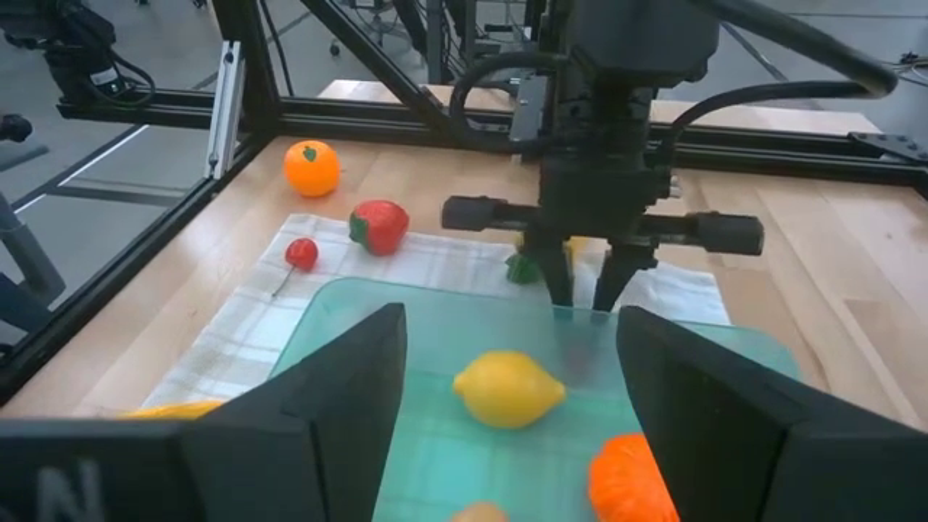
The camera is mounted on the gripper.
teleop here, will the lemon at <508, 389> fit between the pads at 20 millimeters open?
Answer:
Nope
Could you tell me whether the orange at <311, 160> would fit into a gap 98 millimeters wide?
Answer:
Yep
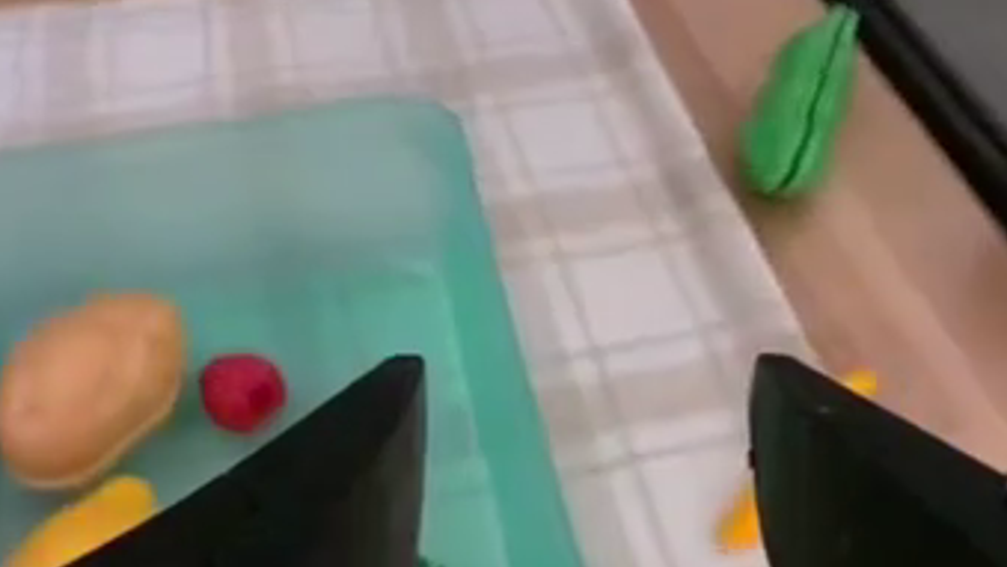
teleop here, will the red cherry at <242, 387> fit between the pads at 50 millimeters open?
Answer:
Yep
